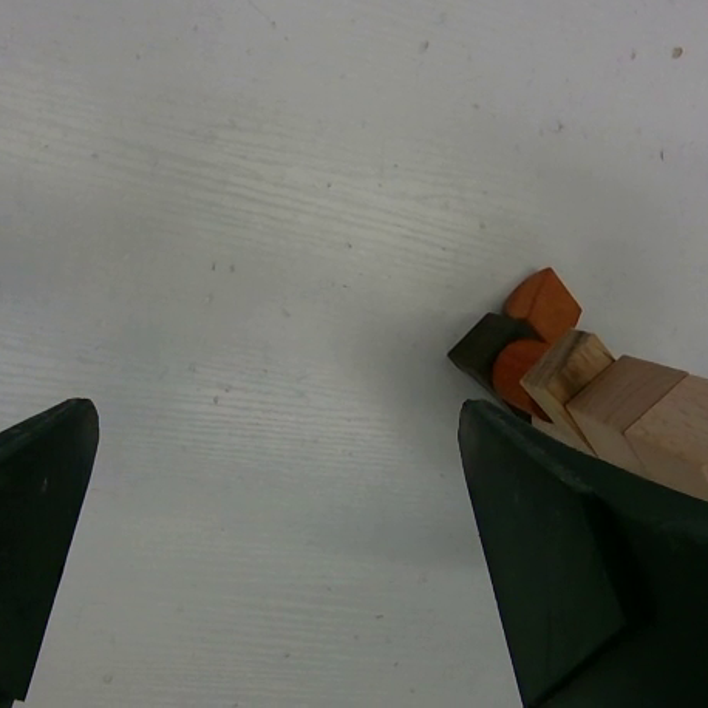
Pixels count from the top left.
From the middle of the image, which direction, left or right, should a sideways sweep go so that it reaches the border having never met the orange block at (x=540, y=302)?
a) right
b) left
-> b
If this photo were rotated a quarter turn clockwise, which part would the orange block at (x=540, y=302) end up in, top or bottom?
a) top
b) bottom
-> b
